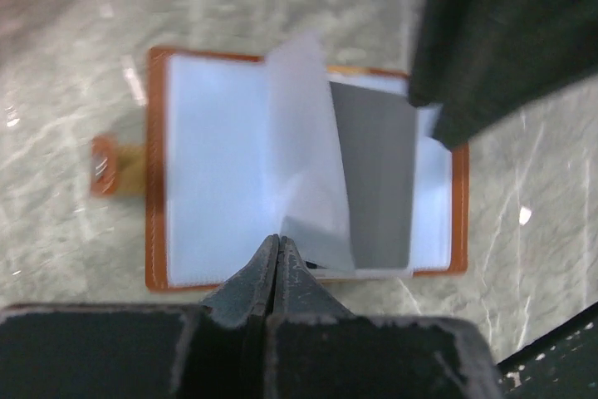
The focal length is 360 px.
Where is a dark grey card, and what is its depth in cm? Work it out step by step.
Pixel: (376, 124)
Edges: (372, 89), (395, 267)
Apparent size = sqrt((395 - 372)^2 + (267 - 89)^2) = 179 px
Real size ≈ 9.0 cm
Depth = focal length * real size / apparent size = 360 * 9.0 / 179 = 18.1 cm
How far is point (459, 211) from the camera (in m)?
0.196
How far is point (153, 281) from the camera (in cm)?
15.7
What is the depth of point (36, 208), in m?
0.145
